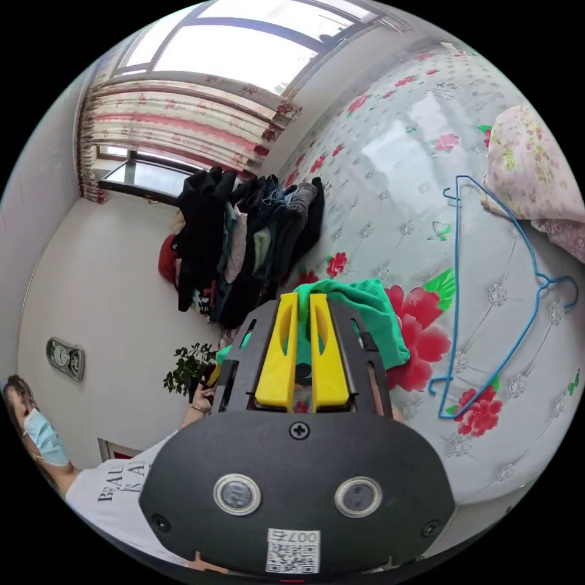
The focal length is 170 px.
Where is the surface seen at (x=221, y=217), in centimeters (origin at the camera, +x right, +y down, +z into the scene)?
(-21.7, -24.7, 47.1)

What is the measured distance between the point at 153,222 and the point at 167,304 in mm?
1103

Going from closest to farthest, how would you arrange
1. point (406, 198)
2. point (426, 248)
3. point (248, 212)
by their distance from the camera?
point (426, 248)
point (406, 198)
point (248, 212)

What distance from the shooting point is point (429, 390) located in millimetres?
198

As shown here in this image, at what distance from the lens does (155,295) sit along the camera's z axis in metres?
1.393

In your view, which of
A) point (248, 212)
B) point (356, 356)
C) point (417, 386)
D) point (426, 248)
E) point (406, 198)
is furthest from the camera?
point (248, 212)

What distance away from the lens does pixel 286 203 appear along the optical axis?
51.9cm

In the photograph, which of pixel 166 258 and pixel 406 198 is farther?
pixel 166 258

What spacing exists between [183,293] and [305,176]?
97.5 cm

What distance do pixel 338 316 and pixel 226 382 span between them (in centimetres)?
6.7

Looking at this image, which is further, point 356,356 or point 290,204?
point 290,204

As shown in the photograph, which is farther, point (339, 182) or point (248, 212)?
point (339, 182)

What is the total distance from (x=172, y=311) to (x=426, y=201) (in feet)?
6.276

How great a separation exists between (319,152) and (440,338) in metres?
1.193

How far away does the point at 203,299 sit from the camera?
72.0 centimetres

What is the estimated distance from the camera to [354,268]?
429 millimetres

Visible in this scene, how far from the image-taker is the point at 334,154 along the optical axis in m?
0.690

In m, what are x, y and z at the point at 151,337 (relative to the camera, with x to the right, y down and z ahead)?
(-1.303, 0.370, 1.251)

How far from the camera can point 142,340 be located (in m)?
1.197

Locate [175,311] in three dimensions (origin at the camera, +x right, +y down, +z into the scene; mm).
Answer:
(-1149, 135, 1461)

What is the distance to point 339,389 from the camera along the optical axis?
0.201 feet

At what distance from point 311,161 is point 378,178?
780mm

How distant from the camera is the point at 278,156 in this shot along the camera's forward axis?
1.312 meters
